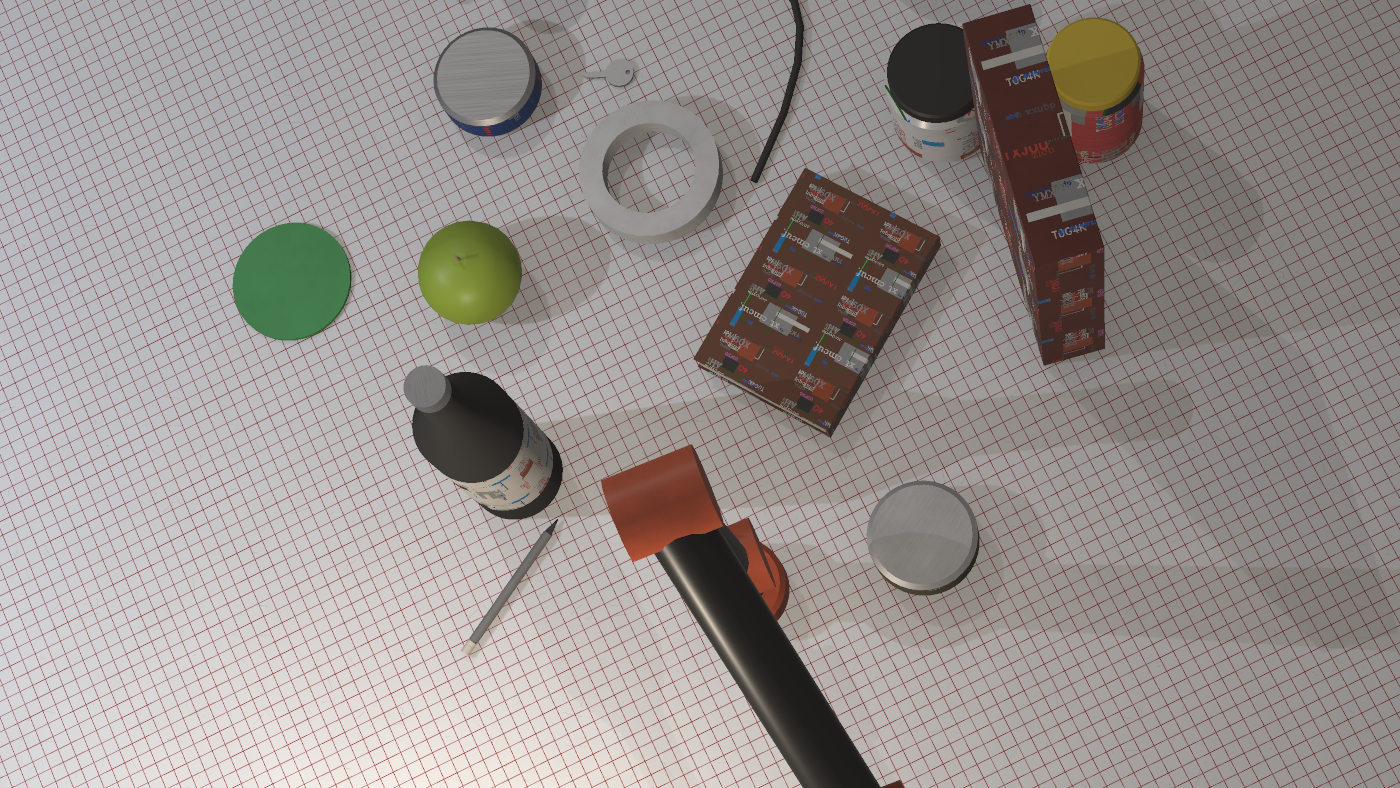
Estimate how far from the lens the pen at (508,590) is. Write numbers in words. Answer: Seven feet.
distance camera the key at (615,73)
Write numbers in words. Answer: Seven feet.
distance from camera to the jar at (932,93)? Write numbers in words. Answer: Seven feet.
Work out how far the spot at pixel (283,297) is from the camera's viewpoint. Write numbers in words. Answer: Seven feet.
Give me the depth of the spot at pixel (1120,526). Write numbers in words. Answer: Seven feet.
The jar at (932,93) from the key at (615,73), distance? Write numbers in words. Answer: One foot.
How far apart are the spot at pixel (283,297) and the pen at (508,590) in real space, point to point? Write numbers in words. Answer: One foot.
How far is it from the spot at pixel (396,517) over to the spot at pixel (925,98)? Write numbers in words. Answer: Two feet.
